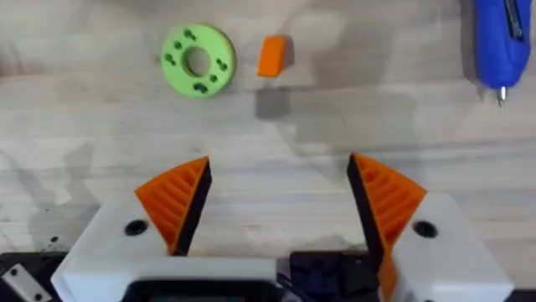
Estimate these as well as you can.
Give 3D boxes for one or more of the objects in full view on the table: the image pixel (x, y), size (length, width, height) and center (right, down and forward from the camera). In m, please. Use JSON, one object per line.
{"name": "orange block", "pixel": [272, 54], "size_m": [0.038, 0.024, 0.092], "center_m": [0.008, -0.105, 0.333]}
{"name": "green ring", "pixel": [180, 40], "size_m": [0.089, 0.084, 0.024], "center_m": [-0.084, -0.111, 0.379]}

